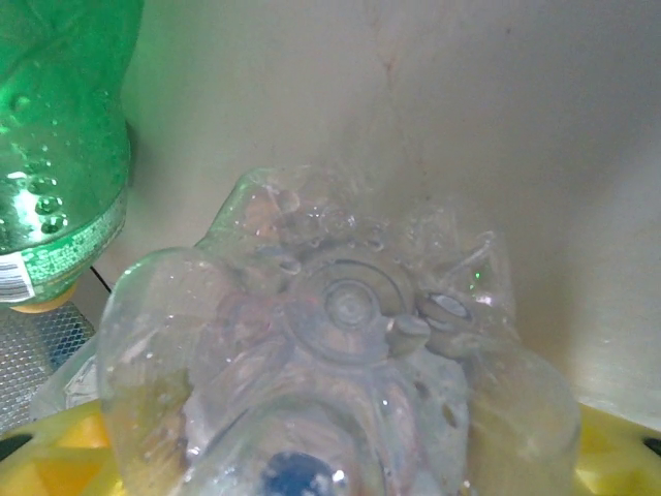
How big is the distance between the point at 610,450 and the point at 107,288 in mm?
230

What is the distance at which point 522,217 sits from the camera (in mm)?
65

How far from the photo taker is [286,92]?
7.6 cm

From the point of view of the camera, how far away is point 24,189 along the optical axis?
8.1 cm

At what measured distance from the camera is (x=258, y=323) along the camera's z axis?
0.07m

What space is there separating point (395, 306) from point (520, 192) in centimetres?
2.7

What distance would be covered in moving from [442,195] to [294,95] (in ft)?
0.11

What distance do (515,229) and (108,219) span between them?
0.329 feet

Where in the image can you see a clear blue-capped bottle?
(341, 341)

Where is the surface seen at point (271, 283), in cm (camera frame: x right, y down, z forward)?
(-1.0, 0.6, 7.1)

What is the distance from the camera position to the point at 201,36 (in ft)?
0.26

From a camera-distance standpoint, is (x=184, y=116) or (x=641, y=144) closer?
(x=641, y=144)

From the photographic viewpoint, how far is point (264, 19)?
2.73 inches

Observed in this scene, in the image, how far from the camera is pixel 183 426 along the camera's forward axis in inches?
2.41

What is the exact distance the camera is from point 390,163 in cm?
7.3

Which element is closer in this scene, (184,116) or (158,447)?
(158,447)

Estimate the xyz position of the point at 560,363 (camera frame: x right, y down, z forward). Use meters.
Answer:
(0.045, 0.022, 0.078)
